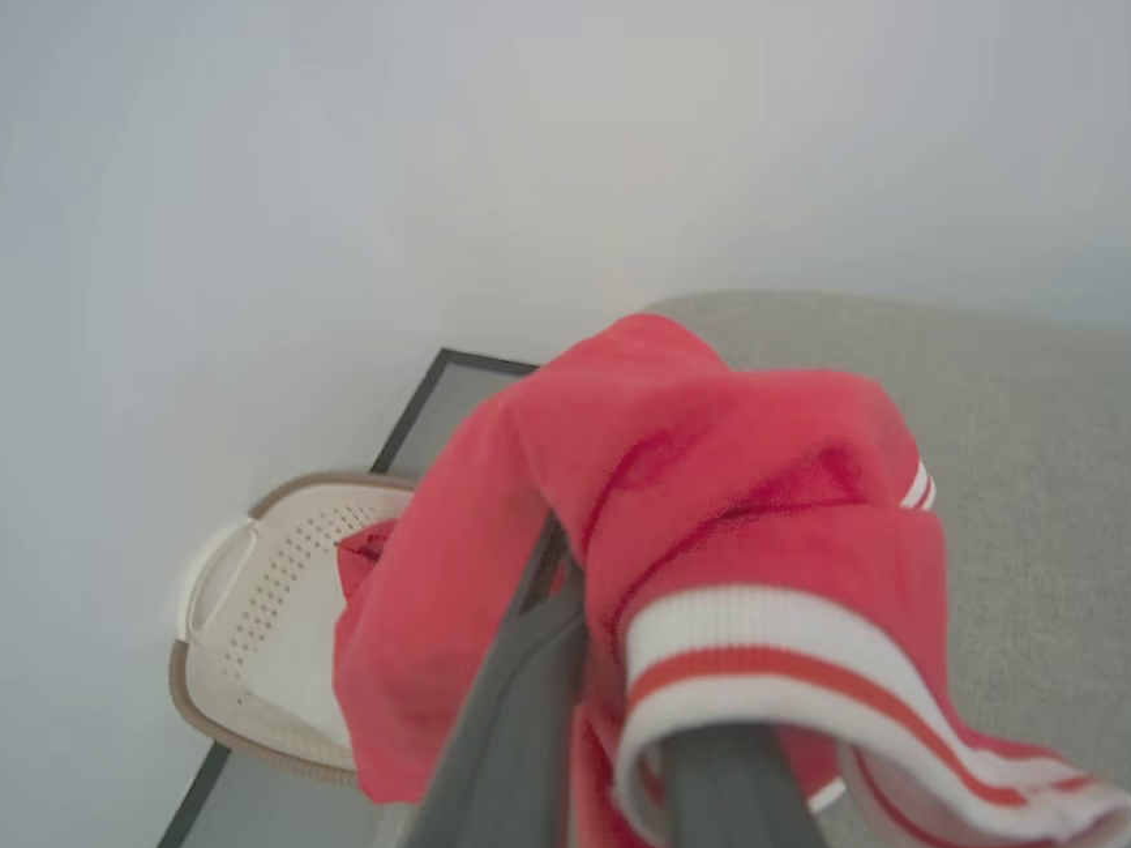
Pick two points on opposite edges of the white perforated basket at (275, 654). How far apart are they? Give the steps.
Actual span ≈ 26.3 cm
Endpoints: (255, 754), (311, 476)
Apparent span = √((311 - 255)² + (754 - 476)²) = 284 px
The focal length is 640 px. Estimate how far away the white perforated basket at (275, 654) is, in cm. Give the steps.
Depth = focal length · actual span / apparent span = 640 · 26.3 / 284 = 59.3 cm
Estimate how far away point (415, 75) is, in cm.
53.3
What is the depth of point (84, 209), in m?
0.423
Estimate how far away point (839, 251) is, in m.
0.531
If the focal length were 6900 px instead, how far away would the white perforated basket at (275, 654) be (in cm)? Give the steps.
Depth = focal length · actual span / apparent span = 6900 · 26.3 / 284 = 639.0 cm
